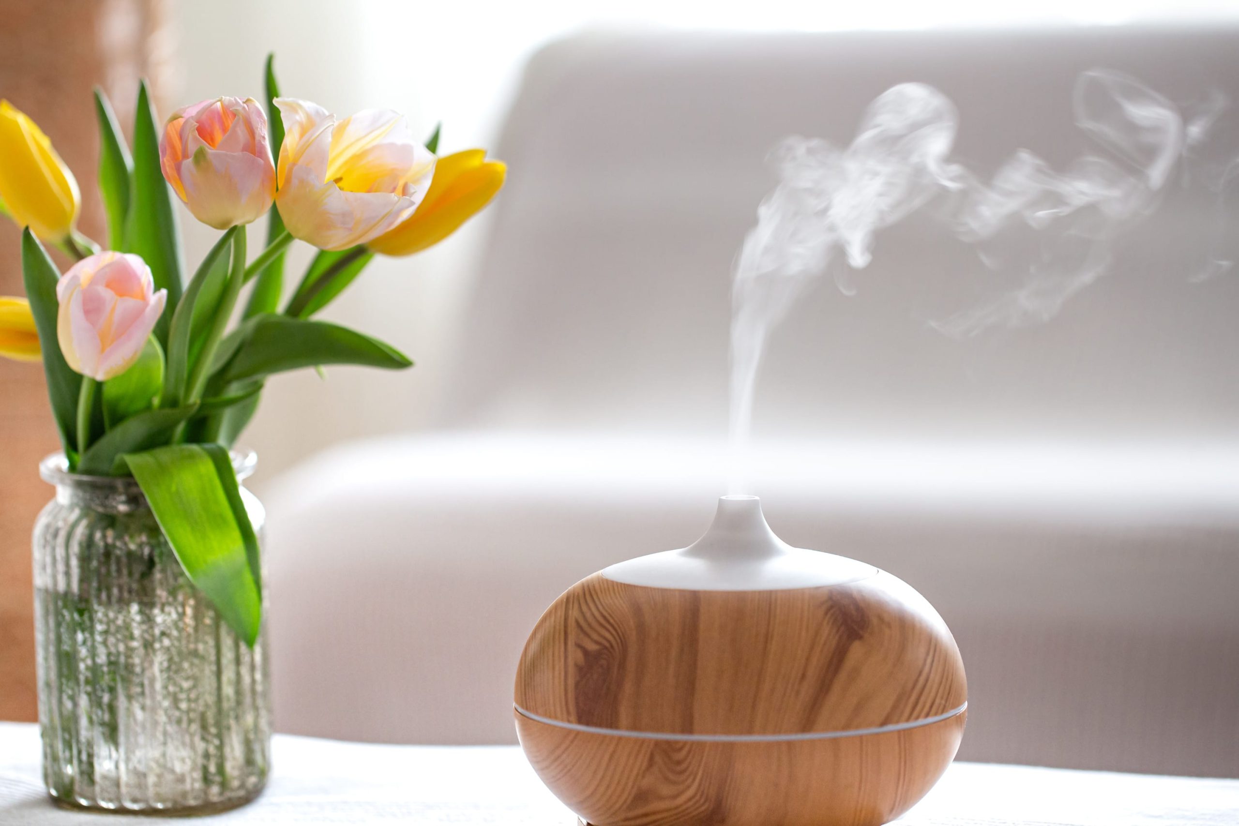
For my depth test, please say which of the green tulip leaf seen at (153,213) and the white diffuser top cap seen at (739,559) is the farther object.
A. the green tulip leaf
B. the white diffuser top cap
A
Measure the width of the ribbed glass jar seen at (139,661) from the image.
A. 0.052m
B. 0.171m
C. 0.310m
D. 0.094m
D
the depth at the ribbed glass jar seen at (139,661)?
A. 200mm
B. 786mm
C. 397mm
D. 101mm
B
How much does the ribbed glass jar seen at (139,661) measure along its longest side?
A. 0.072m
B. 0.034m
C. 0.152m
C
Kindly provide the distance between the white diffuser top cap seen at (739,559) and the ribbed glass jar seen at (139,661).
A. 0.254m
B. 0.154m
A
